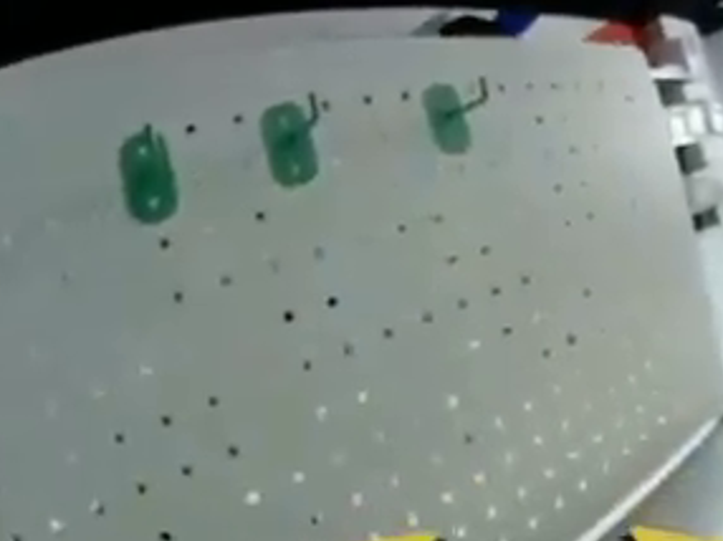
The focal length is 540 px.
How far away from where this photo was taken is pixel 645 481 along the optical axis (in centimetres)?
36.4

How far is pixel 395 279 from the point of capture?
29.7cm

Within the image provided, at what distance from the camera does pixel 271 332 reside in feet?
0.877

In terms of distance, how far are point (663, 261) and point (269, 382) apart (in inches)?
13.08

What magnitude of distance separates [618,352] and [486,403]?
12.7cm

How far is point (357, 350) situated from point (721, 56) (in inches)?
206.97

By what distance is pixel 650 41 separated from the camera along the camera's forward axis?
11.872 ft

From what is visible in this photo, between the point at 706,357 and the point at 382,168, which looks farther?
the point at 706,357

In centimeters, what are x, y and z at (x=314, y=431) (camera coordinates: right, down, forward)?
(-2.7, 8.1, 26.9)

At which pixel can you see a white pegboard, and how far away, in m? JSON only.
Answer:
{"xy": [213, 425], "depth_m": 0.250}

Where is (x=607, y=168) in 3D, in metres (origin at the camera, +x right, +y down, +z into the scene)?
(0.187, -0.082, 0.379)

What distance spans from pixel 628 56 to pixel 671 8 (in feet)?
14.905

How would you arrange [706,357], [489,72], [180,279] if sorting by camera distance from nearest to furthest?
[180,279] → [489,72] → [706,357]

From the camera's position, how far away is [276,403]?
10.36 inches

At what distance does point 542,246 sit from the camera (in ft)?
1.123

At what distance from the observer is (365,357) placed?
28.5 cm

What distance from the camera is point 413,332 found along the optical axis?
0.978 ft

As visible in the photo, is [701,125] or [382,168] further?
[701,125]
